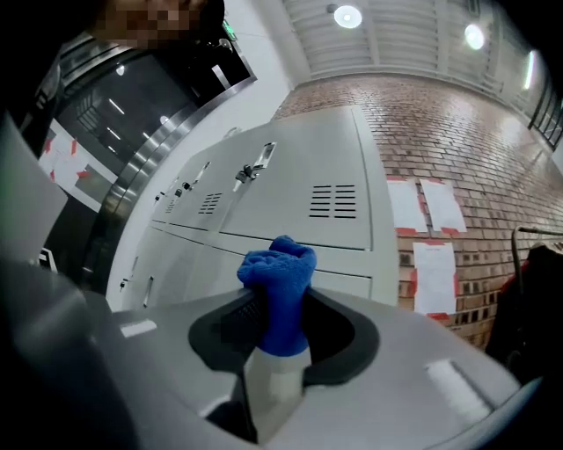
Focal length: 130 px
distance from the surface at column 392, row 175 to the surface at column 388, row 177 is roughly 35 millimetres
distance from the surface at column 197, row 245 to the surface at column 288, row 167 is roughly 252 millimetres
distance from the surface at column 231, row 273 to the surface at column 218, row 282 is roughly 31 millimetres
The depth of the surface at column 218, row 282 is 191 millimetres.
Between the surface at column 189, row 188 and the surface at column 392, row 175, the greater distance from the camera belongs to the surface at column 392, row 175.
